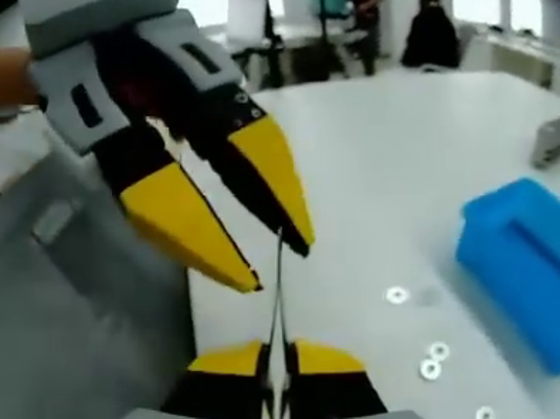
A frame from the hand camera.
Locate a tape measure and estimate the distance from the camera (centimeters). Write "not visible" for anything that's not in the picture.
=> not visible
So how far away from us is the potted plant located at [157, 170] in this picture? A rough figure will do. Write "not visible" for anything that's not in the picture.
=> not visible
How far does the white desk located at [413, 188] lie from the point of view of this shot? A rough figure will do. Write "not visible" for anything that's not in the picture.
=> 33 cm
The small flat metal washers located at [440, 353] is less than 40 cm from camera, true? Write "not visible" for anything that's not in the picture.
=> yes
